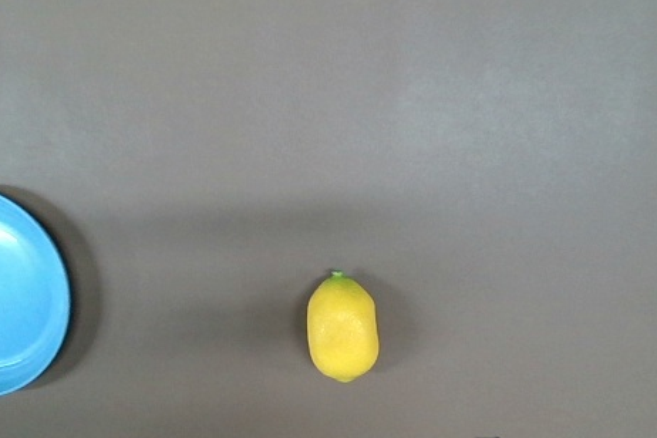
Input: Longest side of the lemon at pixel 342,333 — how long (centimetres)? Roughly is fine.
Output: 9 cm
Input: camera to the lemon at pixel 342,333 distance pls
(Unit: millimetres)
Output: 437 mm
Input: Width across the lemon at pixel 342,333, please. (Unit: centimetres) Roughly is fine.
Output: 6 cm
